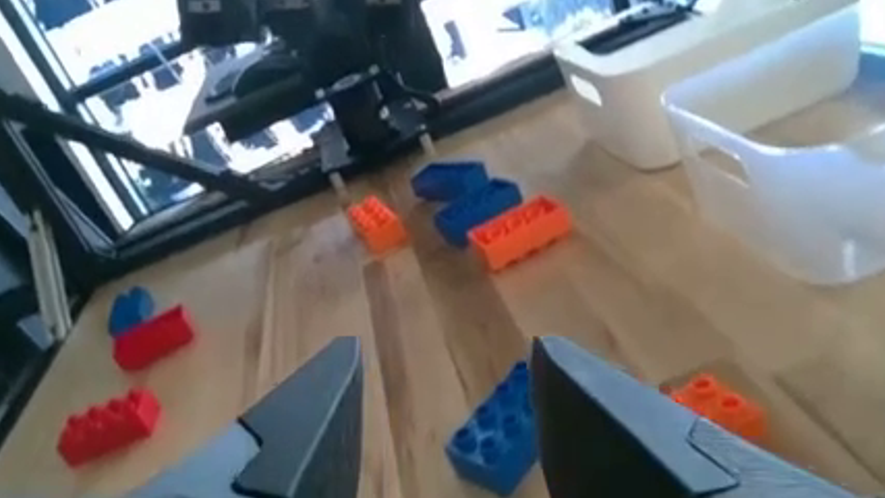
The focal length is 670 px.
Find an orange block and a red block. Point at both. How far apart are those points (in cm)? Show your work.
Orange block: at (512, 235), depth ≈ 46.0 cm
Red block: at (150, 341), depth ≈ 54.8 cm
Gap across the image ≈ 29.3 cm
Depth gap = 54.8 - 46.0 = 8.8 cm
Total distance = sqrt(gap across the image^2 + depth gap^2) = sqrt(29.3^2 + 8.8^2) = 30.6 cm
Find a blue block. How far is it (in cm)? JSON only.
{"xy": [494, 196], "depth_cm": 51.7}
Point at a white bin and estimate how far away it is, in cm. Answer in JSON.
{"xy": [618, 79], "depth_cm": 47.2}
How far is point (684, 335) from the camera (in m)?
0.344
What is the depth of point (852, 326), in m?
0.307
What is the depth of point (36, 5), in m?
3.064
